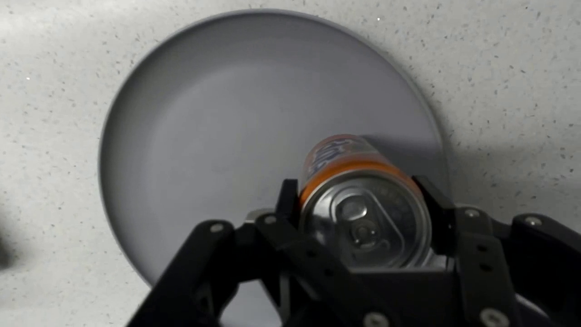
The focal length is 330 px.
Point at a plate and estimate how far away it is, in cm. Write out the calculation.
Pixel: (218, 113)
Opposite edges: (99, 176), (407, 79)
Apparent size = sqrt((407 - 99)**2 + (176 - 79)**2) = 323 px
Real size ~ 24.2 cm
Distance = focal length * real size / apparent size = 330 * 24.2 / 323 = 24.7 cm
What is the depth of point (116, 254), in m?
0.300
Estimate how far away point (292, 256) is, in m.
0.092
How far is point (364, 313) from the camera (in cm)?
7.0
